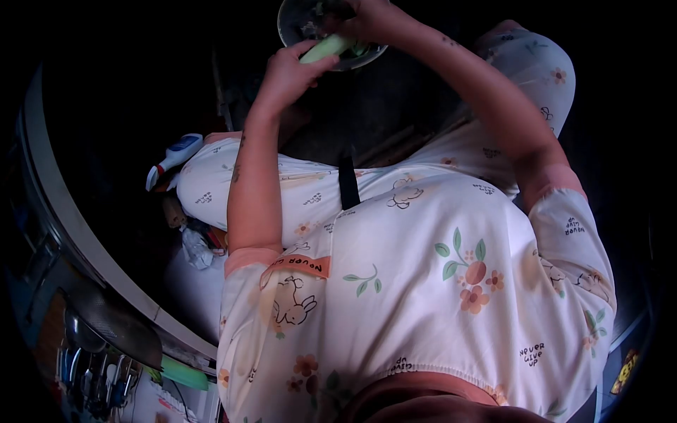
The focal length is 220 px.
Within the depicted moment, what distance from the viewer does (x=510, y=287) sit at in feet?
0.366

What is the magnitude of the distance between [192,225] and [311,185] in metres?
0.556

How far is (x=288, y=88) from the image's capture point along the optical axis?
241mm

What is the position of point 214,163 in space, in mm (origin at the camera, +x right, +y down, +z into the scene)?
(-195, -94, 310)

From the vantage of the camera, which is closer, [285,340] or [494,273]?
[494,273]

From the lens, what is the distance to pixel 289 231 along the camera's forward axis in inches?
15.14

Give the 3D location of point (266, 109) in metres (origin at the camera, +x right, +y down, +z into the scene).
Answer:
(-0.086, -0.141, 0.242)

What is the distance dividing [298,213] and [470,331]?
0.318m

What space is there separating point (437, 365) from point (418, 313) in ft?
0.156

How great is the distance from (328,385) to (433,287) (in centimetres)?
11.8

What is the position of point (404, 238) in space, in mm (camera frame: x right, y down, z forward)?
(65, 17, 194)

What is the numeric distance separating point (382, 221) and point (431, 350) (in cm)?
13.0

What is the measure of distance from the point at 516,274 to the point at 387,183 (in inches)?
9.27

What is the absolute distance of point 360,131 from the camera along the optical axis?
2.294 ft

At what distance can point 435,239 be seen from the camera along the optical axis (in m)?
0.175

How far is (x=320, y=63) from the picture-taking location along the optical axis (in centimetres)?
24.5

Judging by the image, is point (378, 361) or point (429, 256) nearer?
point (378, 361)

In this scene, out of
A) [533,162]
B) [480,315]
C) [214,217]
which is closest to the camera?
[480,315]

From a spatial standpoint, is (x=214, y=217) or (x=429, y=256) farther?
(x=214, y=217)

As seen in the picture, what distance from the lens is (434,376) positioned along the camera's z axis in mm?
110

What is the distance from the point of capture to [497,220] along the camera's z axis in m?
0.141

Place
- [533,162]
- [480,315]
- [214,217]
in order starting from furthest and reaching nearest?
1. [214,217]
2. [533,162]
3. [480,315]

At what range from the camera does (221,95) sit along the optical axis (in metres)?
0.494
